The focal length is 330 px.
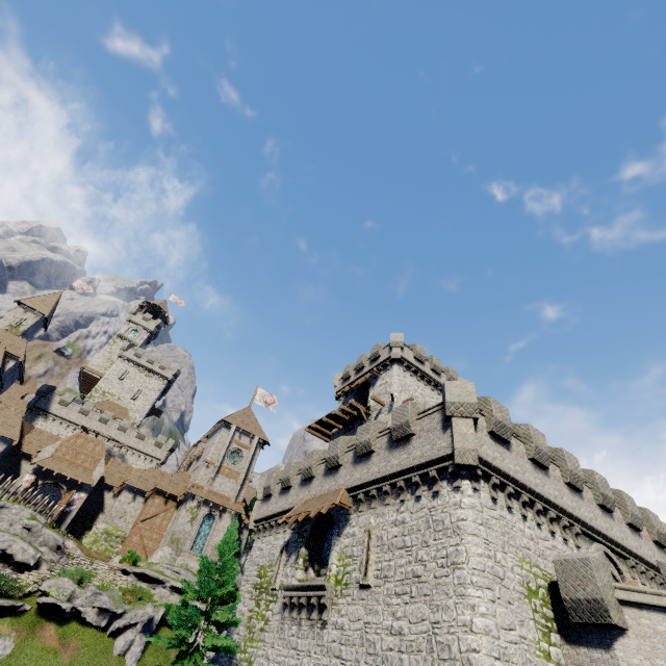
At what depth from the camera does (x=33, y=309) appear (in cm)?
4697

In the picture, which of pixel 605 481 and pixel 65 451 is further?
pixel 65 451

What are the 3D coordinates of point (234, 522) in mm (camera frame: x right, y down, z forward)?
(-6298, 12164, 21328)

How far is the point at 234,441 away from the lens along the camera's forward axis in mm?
41938

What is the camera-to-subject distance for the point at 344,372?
3959cm

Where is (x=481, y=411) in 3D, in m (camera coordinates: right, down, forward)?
(7.15, 3.79, 16.05)

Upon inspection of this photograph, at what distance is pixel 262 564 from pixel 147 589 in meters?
15.3

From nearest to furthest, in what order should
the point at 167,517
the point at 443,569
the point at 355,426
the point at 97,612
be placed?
the point at 443,569, the point at 97,612, the point at 355,426, the point at 167,517

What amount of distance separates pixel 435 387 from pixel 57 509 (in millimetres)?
40506

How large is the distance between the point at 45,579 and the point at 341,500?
73.4 feet

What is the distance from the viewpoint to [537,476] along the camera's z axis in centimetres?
1587

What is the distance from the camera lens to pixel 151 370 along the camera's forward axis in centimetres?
6588

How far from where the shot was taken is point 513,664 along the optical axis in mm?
10031

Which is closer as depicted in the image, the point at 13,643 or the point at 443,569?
the point at 443,569

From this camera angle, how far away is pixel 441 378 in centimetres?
3591

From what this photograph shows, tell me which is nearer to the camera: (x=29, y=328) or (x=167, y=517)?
(x=167, y=517)

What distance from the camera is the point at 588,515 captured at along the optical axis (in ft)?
55.2

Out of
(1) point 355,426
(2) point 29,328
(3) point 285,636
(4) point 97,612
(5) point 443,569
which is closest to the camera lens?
(5) point 443,569

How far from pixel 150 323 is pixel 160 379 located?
1465 centimetres

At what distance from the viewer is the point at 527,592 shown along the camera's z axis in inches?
470

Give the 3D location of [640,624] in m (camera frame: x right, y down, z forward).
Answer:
(10.07, 9.56, 10.91)

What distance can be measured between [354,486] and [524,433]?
9.29m

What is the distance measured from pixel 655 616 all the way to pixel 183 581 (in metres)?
20.6
